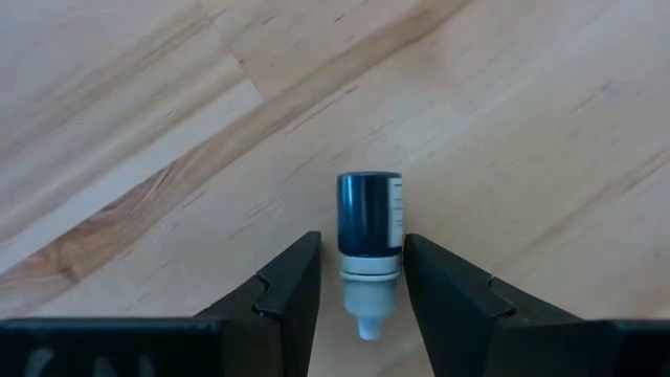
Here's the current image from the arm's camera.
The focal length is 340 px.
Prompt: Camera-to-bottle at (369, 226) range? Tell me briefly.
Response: 8.9 cm from the camera.

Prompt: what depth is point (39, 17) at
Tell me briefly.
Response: 9.8 cm from the camera.

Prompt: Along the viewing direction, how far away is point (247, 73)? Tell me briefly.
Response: About 10.2 cm.

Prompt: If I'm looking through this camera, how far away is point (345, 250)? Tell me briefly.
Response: Roughly 9.2 cm from the viewpoint.

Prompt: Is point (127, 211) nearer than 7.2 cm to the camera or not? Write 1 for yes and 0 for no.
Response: 0

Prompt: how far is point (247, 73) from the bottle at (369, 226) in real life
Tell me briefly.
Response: Best guess: 5.9 cm.

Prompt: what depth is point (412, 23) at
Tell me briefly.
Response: Depth: 10.5 cm.

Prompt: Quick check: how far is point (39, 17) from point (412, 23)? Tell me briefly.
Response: ~11.1 cm

